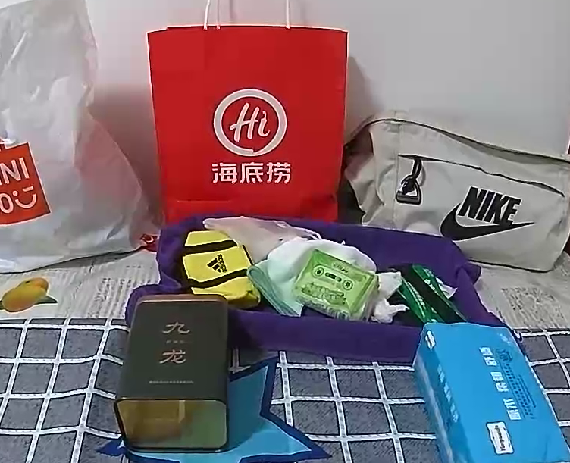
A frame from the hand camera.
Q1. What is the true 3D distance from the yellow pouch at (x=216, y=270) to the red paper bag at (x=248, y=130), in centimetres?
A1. 18.7 cm

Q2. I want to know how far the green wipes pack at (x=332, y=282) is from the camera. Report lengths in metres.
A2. 0.448 m

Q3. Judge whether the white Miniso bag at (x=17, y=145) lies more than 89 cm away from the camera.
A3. no

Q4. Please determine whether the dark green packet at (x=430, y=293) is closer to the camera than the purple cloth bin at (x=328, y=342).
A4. no

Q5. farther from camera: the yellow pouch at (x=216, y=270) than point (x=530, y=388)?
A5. yes

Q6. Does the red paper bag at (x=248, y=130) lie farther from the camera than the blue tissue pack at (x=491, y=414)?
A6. yes

